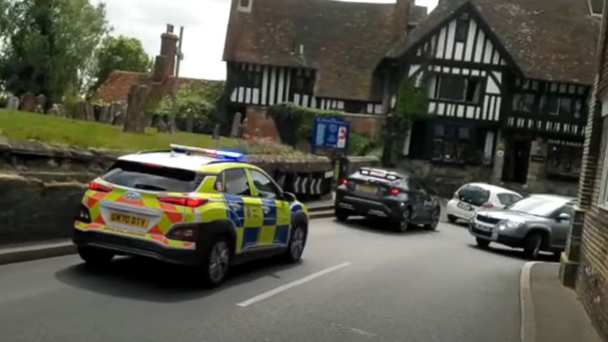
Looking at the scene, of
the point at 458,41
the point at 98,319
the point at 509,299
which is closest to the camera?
the point at 98,319

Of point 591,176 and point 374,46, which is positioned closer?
point 591,176

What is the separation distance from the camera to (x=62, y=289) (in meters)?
8.95

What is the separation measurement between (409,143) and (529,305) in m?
33.3

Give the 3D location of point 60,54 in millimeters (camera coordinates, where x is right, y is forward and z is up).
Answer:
(-13954, 46770, 6667)

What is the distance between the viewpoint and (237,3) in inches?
1890

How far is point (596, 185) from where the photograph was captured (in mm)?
12425

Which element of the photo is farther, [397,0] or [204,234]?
[397,0]

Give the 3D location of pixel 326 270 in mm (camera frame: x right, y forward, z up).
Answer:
(354, 12975, -1583)

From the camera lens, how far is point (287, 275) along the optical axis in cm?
1194

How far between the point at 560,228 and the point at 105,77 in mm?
61252

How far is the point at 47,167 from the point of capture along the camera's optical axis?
13567 millimetres

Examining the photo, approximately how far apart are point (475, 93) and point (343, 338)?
118ft

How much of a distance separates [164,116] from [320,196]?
17.5 metres

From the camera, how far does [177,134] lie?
84.7 feet

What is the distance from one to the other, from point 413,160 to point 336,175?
48.3 feet

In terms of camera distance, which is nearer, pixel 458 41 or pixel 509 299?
pixel 509 299

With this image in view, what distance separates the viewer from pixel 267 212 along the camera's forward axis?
1160 cm

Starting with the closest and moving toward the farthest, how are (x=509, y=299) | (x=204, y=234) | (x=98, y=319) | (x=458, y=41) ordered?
(x=98, y=319), (x=204, y=234), (x=509, y=299), (x=458, y=41)

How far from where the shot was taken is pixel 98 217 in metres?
9.74

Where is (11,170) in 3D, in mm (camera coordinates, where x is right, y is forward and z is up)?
(-4496, 12505, 5)

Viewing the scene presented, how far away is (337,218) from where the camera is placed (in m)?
22.9

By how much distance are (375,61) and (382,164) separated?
6968 millimetres
